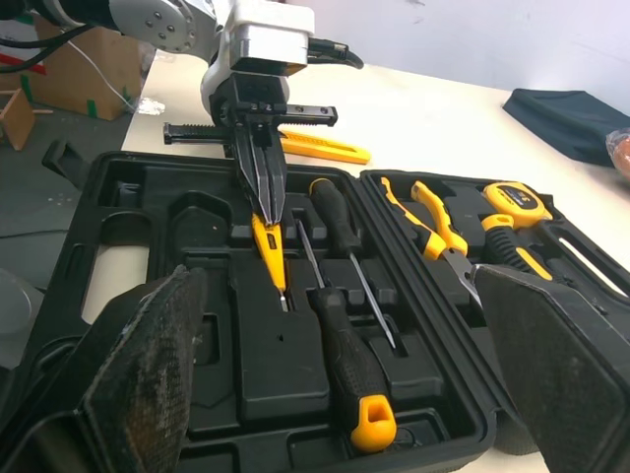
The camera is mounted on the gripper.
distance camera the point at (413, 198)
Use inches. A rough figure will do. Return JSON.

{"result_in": 14}

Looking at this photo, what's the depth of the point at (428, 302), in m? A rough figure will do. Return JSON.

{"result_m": 0.22}

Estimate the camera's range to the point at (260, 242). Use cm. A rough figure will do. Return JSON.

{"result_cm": 24}

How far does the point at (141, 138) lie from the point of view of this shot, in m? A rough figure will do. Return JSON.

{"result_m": 0.35}

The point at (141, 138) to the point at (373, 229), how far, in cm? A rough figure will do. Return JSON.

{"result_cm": 23}

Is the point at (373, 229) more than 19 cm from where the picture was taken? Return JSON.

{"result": true}

